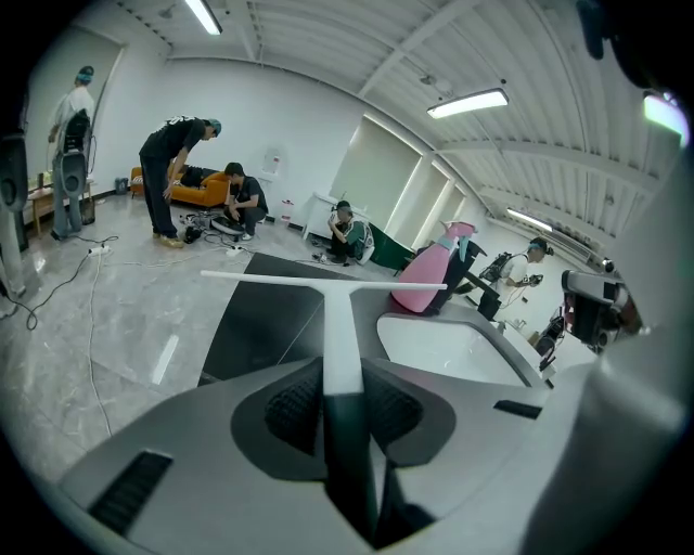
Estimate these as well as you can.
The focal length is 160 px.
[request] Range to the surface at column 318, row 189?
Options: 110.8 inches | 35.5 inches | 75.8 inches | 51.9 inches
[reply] 110.8 inches
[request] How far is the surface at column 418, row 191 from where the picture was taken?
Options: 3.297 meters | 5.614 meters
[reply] 3.297 meters
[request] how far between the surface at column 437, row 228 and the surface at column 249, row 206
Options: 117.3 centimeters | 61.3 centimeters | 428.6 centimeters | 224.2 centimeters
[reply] 428.6 centimeters
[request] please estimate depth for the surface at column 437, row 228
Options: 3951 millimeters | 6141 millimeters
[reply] 3951 millimeters
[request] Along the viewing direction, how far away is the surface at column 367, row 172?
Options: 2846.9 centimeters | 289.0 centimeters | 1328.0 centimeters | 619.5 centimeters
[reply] 289.0 centimeters
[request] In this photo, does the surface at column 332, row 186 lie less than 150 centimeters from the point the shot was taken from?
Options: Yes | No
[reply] No
